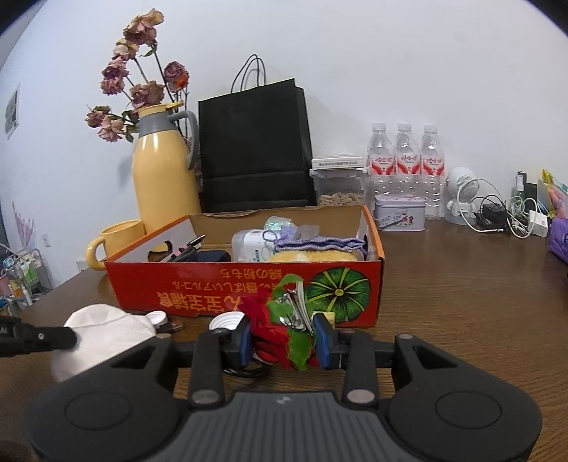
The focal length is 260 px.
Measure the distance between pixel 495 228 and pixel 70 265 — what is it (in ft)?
5.872

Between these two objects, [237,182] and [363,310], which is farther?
[237,182]

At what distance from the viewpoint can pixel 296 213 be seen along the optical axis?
0.440 meters

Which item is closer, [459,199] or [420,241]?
[420,241]

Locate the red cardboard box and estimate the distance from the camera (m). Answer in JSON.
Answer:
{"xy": [220, 288], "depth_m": 0.252}

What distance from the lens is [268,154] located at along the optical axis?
21.26 inches

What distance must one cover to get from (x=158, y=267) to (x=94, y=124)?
0.640 m

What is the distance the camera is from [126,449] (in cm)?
3.3

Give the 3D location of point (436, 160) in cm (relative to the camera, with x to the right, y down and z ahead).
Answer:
(34.3, -21.6, 49.7)

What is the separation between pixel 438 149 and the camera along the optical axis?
49.7cm

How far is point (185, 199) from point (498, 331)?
55.9cm

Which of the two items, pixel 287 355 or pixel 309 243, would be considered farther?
pixel 309 243

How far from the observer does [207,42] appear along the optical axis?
0.546m

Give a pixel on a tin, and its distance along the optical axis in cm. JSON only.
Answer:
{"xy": [398, 211], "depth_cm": 48.7}

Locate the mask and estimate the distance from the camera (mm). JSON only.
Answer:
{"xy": [102, 334], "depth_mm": 173}

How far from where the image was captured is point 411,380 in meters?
0.061

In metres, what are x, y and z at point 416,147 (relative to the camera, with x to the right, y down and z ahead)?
(0.303, -0.250, 0.517)

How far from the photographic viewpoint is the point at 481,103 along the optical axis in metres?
0.438

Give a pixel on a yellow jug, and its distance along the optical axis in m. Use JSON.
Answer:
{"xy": [163, 170], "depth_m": 0.465}

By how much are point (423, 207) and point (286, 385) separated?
0.446m

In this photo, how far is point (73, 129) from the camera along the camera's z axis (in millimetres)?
779
